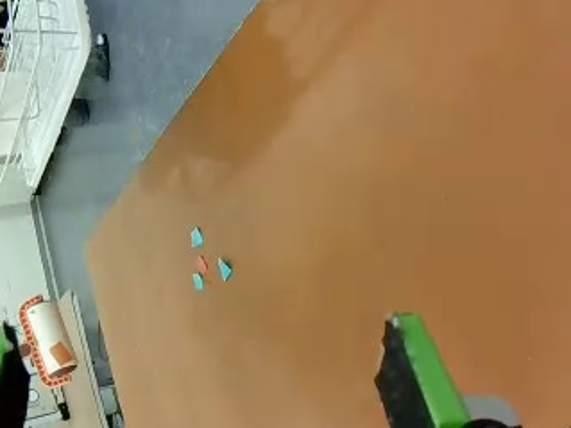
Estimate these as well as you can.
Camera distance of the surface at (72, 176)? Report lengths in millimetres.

3868 millimetres

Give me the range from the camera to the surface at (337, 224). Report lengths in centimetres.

59.5 centimetres

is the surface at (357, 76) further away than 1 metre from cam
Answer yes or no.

No

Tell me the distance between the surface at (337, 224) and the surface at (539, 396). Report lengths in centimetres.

25.0 centimetres

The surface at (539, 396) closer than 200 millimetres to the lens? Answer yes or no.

No

